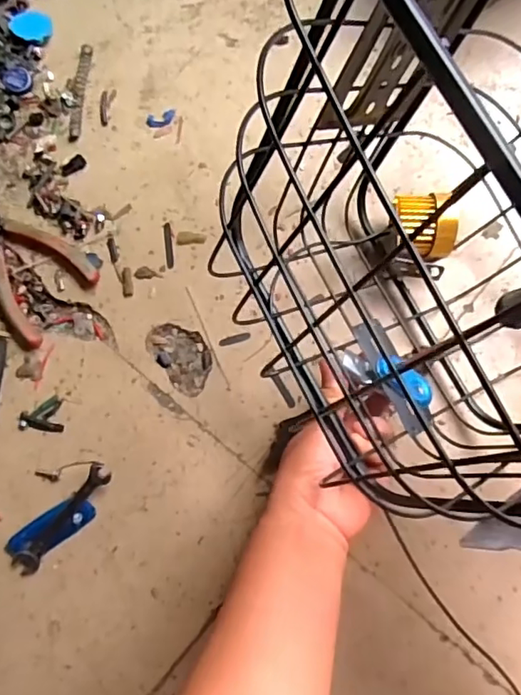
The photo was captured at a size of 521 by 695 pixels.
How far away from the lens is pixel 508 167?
164 mm

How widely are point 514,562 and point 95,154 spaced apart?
0.53 meters

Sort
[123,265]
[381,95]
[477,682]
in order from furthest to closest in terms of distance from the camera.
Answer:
1. [123,265]
2. [477,682]
3. [381,95]

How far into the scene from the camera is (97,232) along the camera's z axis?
0.54 metres

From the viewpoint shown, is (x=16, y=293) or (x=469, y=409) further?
(x=16, y=293)

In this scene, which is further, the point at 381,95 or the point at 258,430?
the point at 258,430

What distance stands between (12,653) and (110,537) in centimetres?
13.1

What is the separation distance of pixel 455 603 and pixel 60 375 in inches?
15.68

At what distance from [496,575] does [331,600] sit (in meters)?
0.20

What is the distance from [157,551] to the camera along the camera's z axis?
491mm

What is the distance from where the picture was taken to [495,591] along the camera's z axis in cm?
46.4

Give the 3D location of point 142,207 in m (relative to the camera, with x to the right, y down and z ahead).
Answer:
(-0.114, -0.134, 0.543)

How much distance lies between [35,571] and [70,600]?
4.1 centimetres

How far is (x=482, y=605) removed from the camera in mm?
464

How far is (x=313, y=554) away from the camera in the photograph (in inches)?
14.19

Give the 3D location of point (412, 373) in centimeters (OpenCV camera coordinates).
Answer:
(11.7, 2.0, 43.7)

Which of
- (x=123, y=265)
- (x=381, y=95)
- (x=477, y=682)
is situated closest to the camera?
(x=381, y=95)

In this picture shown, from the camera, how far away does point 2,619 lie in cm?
50.1

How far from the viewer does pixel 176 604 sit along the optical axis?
48.5cm

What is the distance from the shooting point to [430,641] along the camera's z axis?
1.523 feet

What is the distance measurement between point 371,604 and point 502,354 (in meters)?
0.24

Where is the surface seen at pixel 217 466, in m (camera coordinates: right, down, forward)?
(-0.038, 0.106, 0.502)
